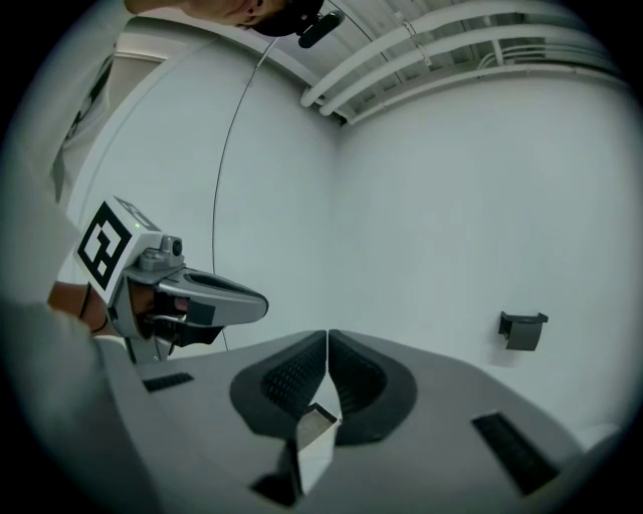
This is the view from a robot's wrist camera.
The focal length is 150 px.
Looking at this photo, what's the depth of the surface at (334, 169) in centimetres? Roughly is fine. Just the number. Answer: 120
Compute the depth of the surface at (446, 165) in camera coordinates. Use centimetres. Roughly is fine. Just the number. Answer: 60
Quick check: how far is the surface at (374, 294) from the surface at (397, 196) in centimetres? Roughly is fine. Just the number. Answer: 59
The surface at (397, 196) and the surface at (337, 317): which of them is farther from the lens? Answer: surface at (337, 317)
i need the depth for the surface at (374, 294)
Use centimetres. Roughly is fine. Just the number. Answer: 83
